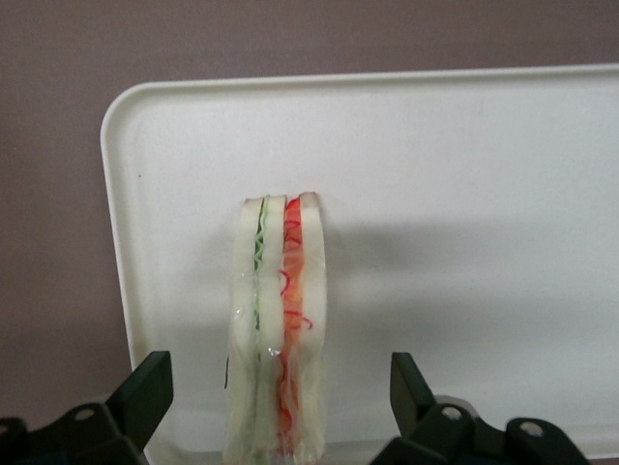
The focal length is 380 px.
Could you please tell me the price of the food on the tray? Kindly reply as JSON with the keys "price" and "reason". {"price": null, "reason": "The photo does not show what it costs, so I can't tell."}
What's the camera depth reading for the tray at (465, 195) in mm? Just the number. 242
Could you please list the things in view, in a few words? Wrapped sandwich, white tray, brown surface, black gripper jaws.
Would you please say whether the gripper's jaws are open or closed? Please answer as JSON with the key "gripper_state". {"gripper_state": "open"}
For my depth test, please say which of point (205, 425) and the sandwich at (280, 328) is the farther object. point (205, 425)
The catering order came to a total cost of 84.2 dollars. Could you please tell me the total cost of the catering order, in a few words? 84.2 dollars.
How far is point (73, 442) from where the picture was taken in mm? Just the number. 93
